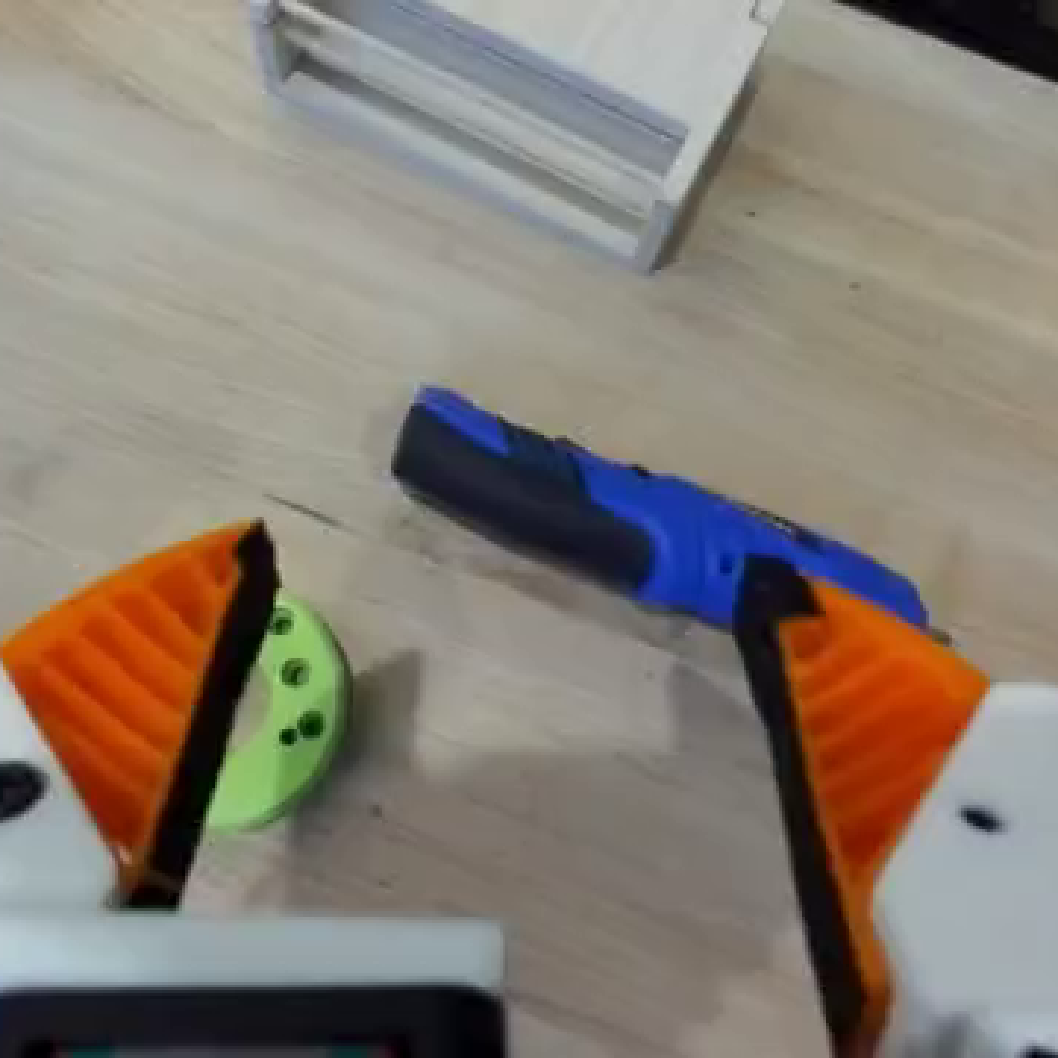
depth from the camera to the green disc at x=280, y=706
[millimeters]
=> About 372 millimeters.
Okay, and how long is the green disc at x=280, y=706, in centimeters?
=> About 7.2 centimeters.
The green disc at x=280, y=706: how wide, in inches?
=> About 1.2 inches.
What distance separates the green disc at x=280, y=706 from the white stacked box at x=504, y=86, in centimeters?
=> About 25.8 centimeters.
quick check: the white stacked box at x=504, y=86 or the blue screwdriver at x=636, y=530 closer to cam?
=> The blue screwdriver.
